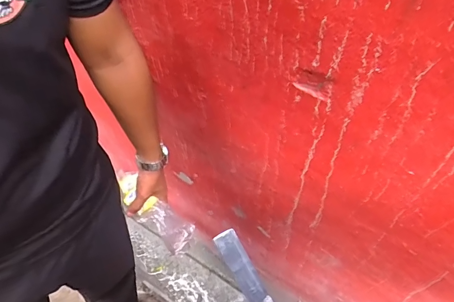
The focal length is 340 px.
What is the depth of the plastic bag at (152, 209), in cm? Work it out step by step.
Endpoints: (118, 179), (189, 247)
Real size ≈ 21.6 cm
Apparent size = √((189 − 118)² + (247 − 179)²) = 98 px
Depth = focal length × real size / apparent size = 340 × 21.6 / 98 = 74.9 cm
